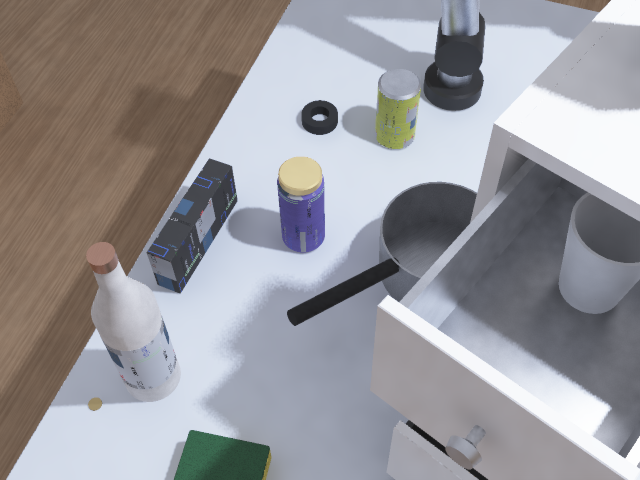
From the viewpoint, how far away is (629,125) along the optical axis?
0.655m

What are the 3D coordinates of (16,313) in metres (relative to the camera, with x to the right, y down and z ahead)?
(-0.732, 0.177, 1.972)

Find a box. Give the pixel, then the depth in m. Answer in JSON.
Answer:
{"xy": [193, 226], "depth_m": 1.142}

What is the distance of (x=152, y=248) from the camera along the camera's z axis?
3.678 feet

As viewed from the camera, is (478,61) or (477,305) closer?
(477,305)

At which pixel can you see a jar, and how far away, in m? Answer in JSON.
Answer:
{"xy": [301, 203], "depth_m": 1.112}

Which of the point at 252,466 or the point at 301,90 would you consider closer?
the point at 252,466

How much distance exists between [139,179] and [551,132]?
5.542 ft

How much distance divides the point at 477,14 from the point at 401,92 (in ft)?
0.559

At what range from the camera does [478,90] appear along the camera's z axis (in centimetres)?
135.7

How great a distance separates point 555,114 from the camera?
0.662 meters

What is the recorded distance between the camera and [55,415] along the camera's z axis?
107.8 centimetres

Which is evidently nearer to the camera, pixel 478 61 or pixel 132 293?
pixel 132 293

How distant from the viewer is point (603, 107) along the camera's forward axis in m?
0.666

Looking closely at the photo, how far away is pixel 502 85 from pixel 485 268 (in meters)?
0.724

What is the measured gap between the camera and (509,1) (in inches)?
60.22

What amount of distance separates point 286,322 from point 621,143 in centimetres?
61.3

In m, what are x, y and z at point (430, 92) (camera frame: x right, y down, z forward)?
(0.185, -0.247, 1.366)

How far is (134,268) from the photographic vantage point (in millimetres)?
1207
